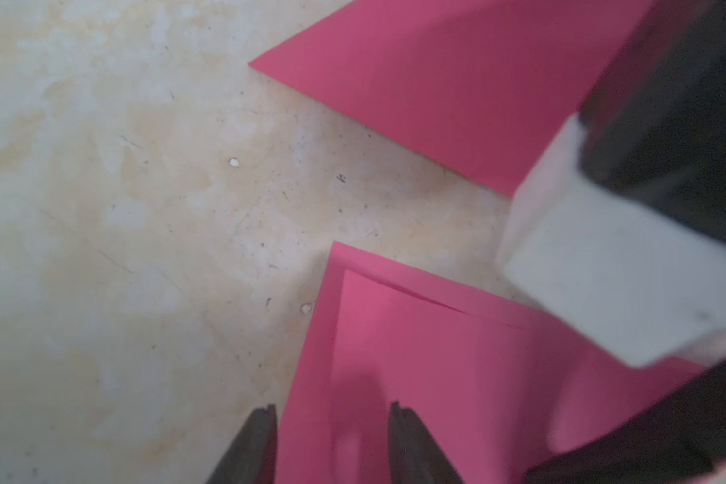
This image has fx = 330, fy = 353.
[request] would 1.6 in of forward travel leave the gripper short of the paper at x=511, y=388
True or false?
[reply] false
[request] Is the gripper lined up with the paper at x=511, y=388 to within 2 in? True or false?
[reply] false
